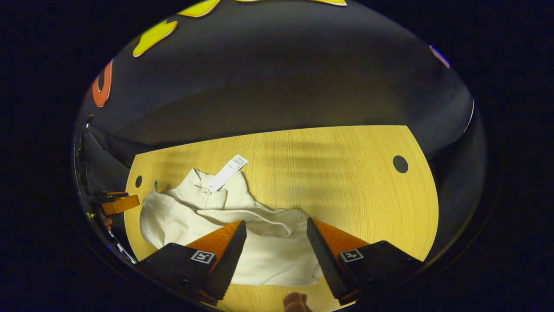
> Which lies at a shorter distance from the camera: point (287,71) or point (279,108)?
Point (287,71) is closest.
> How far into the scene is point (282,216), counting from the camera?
Looks like 23.3 centimeters.
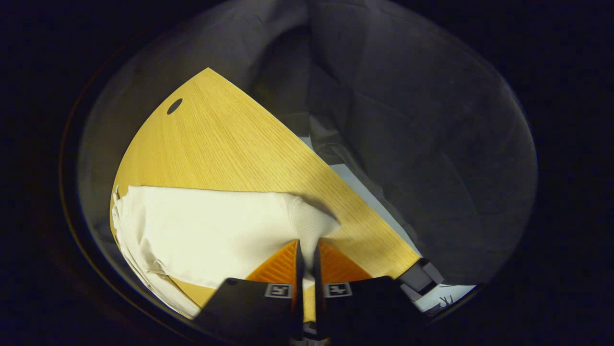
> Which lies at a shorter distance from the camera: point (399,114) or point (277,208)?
Point (277,208) is closest.
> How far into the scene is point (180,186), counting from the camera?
Looks like 16.1 centimeters.
